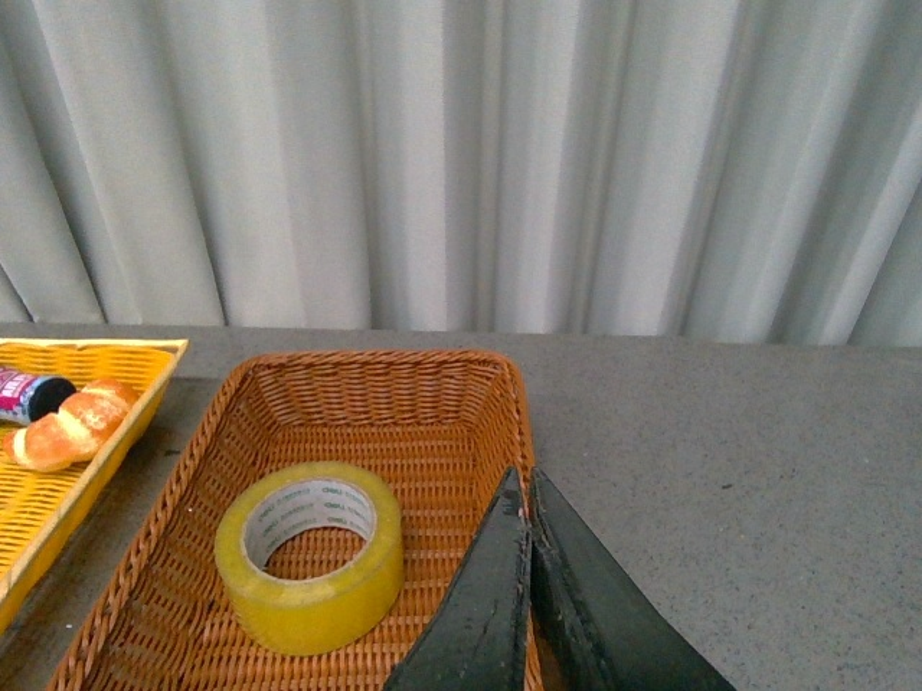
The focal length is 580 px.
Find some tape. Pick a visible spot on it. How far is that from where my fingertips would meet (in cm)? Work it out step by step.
Where the fingertips would meet: pixel (507, 481), depth: about 10.0 cm
Tape: pixel (314, 615), depth: about 31.2 cm
Ahead = object depth - fingertip depth = 31.2 - 10.0 = 21.2 cm
Right of the fingertips: about -8.8 cm
Down from the fingertips: about 12.1 cm
Straight-line distance = sqrt(ahead^2 + right^2 + down^2) = sqrt(21.2^2 + (-8.8)^2 + 12.1^2) = 25.9 cm
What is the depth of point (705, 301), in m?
0.685
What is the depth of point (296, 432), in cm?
49.8
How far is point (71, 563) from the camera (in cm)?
39.7
